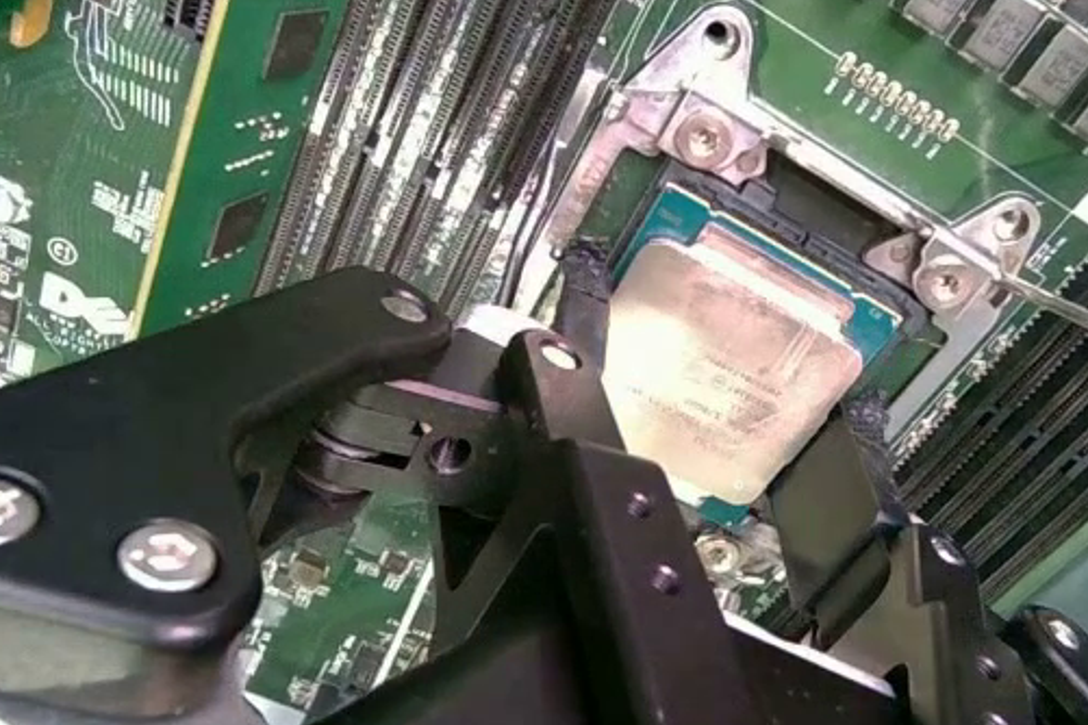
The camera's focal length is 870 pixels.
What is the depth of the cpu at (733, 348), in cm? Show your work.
True size: about 4.5 cm
Edges: (624, 252), (820, 424)
Size in the image = sqrt((820 - 624)^2 + (424 - 252)^2) = 261 px
Depth = focal length * true size / size in the image = 870 * 4.5 / 261 = 15.0 cm
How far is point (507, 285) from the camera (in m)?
0.149
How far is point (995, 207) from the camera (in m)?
0.138
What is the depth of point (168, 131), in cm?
13.9
